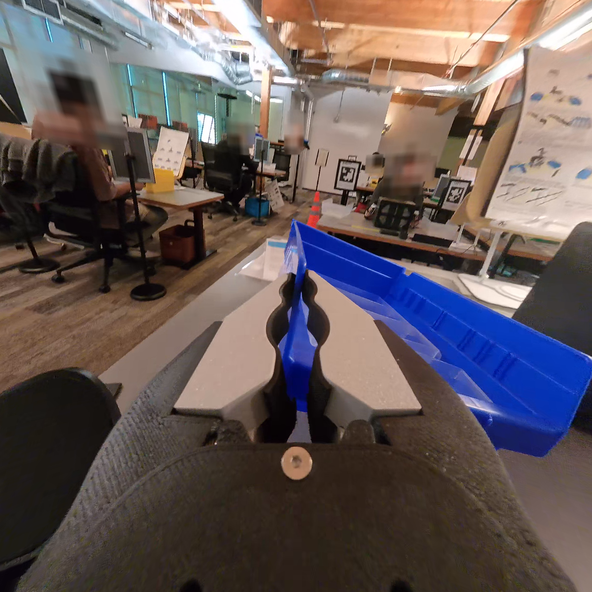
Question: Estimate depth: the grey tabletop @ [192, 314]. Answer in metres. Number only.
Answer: 0.390

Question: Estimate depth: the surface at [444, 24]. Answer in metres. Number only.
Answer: 3.945

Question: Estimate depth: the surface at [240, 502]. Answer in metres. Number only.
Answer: 0.045

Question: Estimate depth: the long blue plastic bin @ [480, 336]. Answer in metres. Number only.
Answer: 0.244

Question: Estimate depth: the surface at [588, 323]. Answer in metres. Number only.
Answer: 0.296

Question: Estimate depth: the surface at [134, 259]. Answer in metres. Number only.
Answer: 2.177

